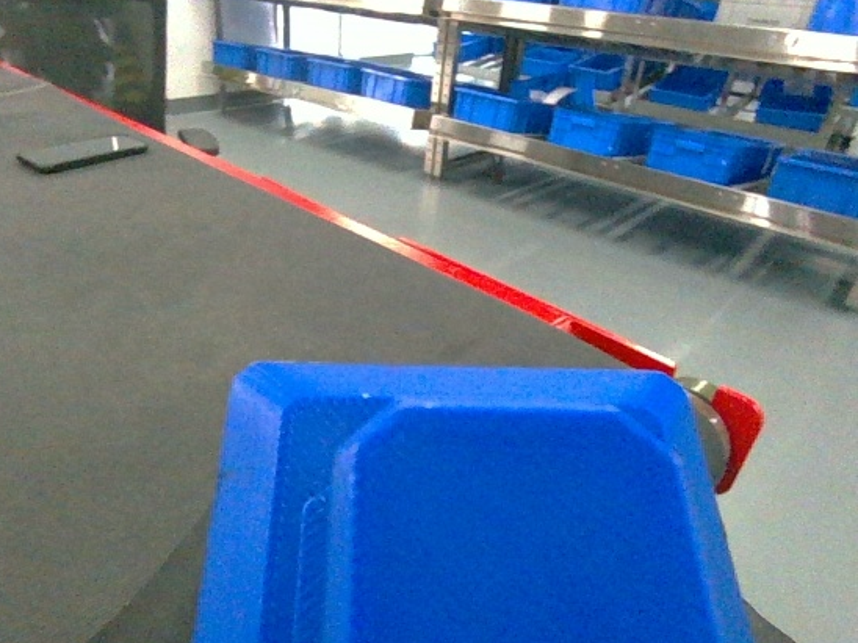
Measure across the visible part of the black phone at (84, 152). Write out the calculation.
Actual size ≈ 17.2 cm
Edges: (23, 165), (143, 141)
Size in pixels = √((143 − 23)² + (165 − 141)²) = 122 px
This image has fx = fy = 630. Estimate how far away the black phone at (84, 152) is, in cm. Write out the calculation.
Depth = focal length × actual size ÷ size in pixels = 630 × 17.2 ÷ 122 = 88.8 cm
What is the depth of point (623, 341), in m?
0.559
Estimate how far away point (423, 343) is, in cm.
52.6
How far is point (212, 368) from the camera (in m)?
0.480
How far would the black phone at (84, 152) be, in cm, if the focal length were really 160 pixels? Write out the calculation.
Depth = focal length × actual size ÷ size in pixels = 160 × 17.2 ÷ 122 = 22.6 cm
